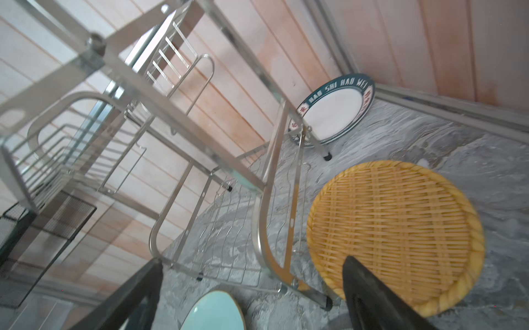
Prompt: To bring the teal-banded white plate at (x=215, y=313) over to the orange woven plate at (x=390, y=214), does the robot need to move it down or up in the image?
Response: up

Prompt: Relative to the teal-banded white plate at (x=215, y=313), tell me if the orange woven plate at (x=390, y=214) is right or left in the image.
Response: right

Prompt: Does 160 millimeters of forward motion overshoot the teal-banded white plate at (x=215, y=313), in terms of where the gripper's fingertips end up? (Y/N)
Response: Y

